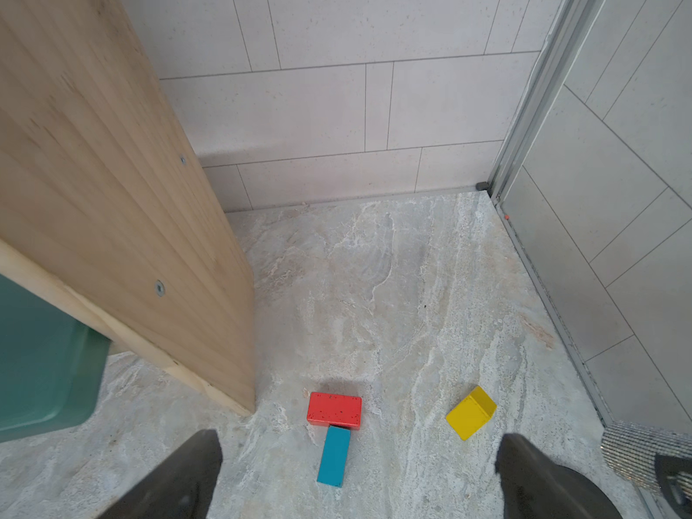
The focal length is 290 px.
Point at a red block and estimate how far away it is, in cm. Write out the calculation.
Position in the image: (333, 409)
Edges: (308, 407), (360, 413)
Span in pixels = √((360 - 308)² + (413 - 407)²) = 52 px
Real span ≈ 5.8 cm
Distance from the camera = focal length × real span / span in pixels = 290 × 5.8 / 52 = 32.3 cm
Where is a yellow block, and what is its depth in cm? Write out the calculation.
Position in the image: (472, 413)
Edges: (454, 430), (489, 397)
Span in pixels = √((489 - 454)² + (430 - 397)²) = 48 px
Real span ≈ 5.3 cm
Distance from the camera = focal length × real span / span in pixels = 290 × 5.3 / 48 = 32.0 cm
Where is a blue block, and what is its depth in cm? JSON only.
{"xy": [333, 460], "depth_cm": 30.1}
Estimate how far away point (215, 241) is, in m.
0.311
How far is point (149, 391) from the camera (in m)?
0.362
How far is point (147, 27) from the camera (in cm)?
33.8
